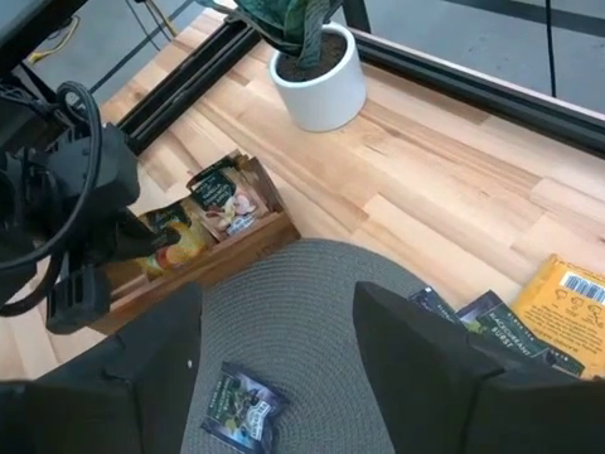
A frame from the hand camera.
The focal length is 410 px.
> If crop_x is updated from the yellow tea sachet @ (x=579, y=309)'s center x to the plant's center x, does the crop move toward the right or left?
left
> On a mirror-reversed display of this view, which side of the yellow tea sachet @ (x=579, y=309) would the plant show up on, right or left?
right
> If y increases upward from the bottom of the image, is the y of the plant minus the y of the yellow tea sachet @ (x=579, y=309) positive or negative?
positive
